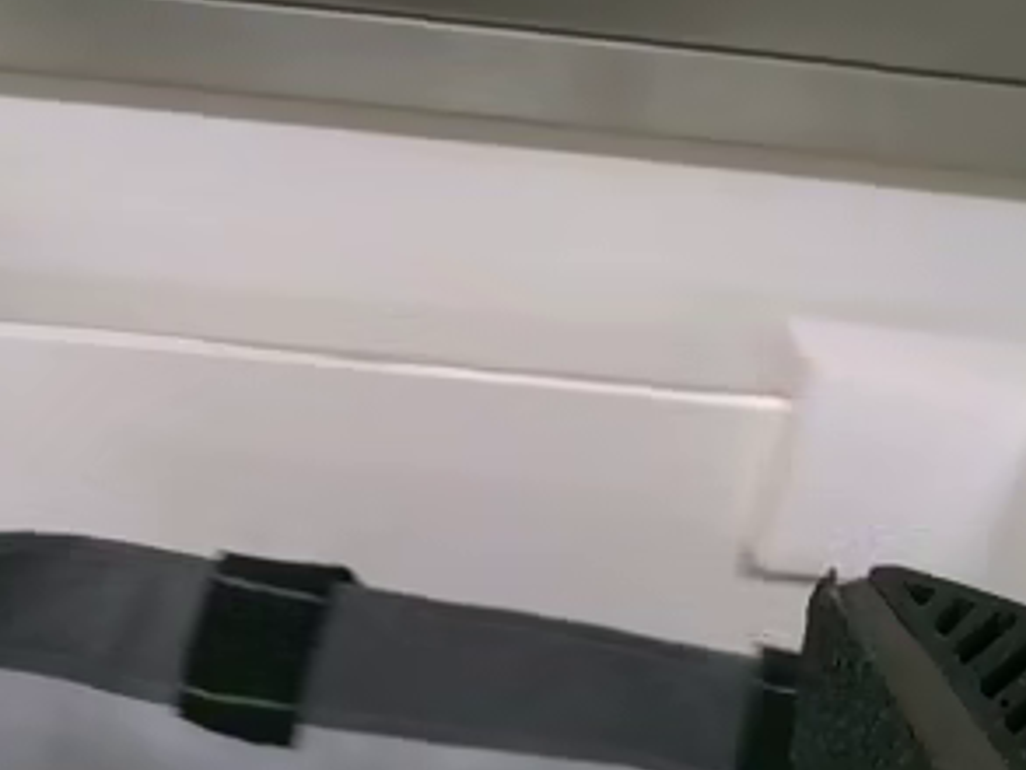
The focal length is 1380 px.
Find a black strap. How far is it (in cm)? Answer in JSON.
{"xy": [260, 628], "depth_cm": 27.3}
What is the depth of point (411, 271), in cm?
51.0
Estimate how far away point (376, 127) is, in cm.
48.2
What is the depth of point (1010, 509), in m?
0.362
